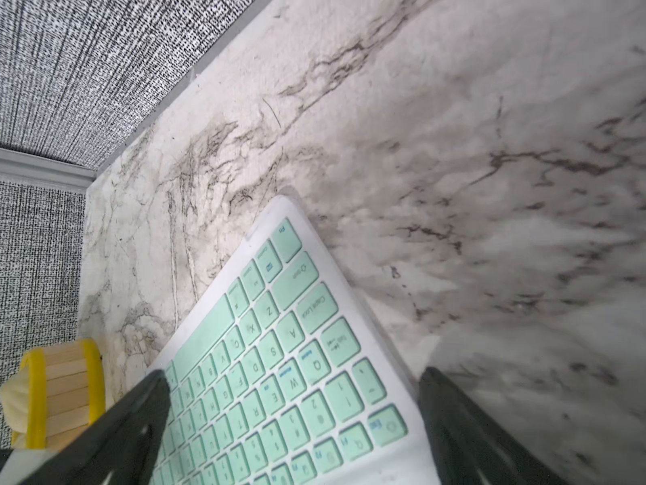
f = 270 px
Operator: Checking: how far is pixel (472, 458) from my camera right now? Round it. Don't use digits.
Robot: Eight centimetres.
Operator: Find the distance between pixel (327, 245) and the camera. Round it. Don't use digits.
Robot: Twelve centimetres.
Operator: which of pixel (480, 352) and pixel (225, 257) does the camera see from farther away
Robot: Pixel (225, 257).
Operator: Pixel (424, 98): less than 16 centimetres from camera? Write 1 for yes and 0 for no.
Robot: 1
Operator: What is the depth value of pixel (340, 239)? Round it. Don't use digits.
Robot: Twelve centimetres.
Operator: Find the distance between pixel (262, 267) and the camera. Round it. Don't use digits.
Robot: Fifteen centimetres.
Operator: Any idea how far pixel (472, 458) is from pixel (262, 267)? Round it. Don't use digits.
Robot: Eleven centimetres.
